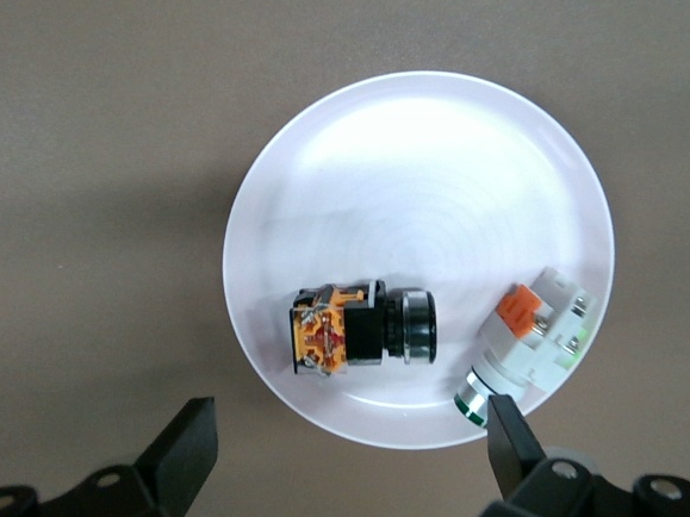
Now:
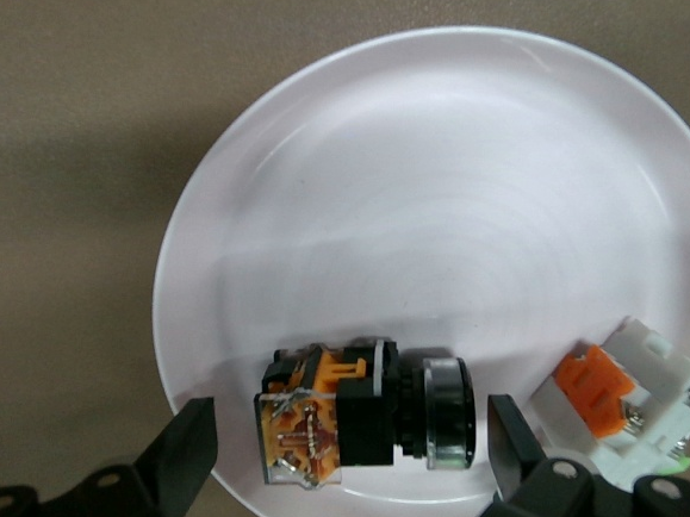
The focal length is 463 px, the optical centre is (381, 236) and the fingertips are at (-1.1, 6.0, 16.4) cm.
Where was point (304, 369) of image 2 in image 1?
[321, 297]
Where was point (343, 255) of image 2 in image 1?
[348, 220]
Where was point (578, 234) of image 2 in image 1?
[509, 207]
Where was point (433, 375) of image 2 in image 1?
[409, 301]
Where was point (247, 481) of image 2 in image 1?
[283, 376]
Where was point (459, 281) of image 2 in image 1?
[428, 240]
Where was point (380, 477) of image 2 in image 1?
[372, 378]
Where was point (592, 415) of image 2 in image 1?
[516, 326]
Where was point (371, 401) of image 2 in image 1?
[367, 311]
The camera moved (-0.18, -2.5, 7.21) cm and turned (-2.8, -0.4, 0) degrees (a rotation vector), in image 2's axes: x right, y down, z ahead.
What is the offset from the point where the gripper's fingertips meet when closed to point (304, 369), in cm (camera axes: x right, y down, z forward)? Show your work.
Match in image 1: (321, 297)
Lens distortion: small
Without the rotation = (321, 297) rotated by (2.8, 0.4, 0) degrees = (325, 274)
Disparity in y = 274 - 369 = -95 px
Pixels from centre = 274 - 236 = 38 px
Depth = (focal length * move down - pixels from centre * move ahead) / disparity = (463 * (-2.5) - 38 * 7.21) / (-95) = (-1157.5 - 273.98) / (-95) = -1431.48 / (-95) = 15.1 cm
Right of the camera = (x - centre x) * depth / focal length = (304 - 381) * 15.1 / 463 = -2.5 cm
Down from the camera = (y - centre y) * depth / focal length = (369 - 236) * 15.1 / 463 = 4.3 cm
Offset = (right, down, depth) - fingertips = (-2.5, 4.3, 15.1) - (-1.1, 6.0, 16.4) = (-1.4, -1.7, -1.3) cm
Is that point where the fingertips would close? maybe
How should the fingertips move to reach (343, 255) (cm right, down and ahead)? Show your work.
Match in image 1: (348, 220)
Lens distortion: small
Without the rotation = (348, 220) rotated by (2.8, 0.4, 0) degrees = (351, 197)
Disparity in y = 197 - 255 = -58 px
Pixels from centre = 197 - 236 = -39 px
Depth = (focal length * move down - pixels from centre * move ahead) / disparity = (463 * (-2.5) - (-39) * 7.21) / (-58) = (-1157.5 - (-281.19)) / (-58) = -876.31 / (-58) = 15.1 cm
Right of the camera = (x - centre x) * depth / focal length = (343 - 381) * 15.1 / 463 = -1.2 cm
Down from the camera = (y - centre y) * depth / focal length = (255 - 236) * 15.1 / 463 = 0.6 cm
Offset = (right, down, depth) - fingertips = (-1.2, 0.6, 15.1) - (-1.1, 6.0, 16.4) = (-0.1, -5.4, -1.3) cm
Is that point where the fingertips would close? no
